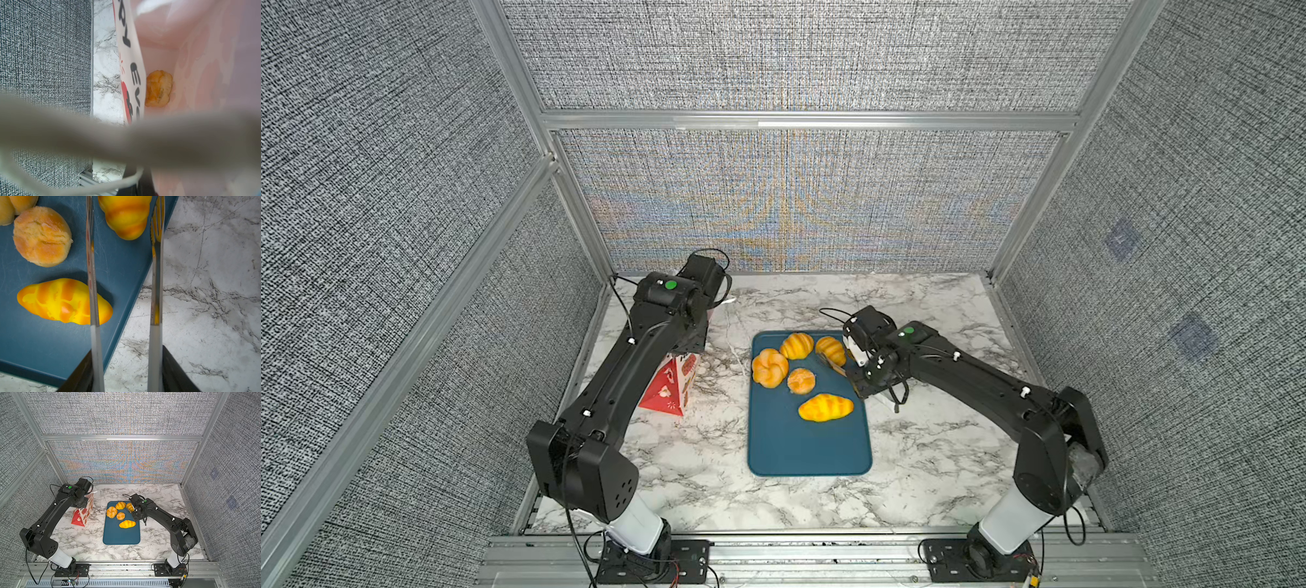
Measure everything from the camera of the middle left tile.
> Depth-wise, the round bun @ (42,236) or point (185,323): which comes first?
The round bun @ (42,236)
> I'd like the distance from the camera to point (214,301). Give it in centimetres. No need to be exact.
21 centimetres
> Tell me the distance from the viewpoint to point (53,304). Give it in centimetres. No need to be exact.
14 centimetres
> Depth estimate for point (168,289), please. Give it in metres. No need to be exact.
0.20 metres
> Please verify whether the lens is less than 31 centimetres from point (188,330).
Yes
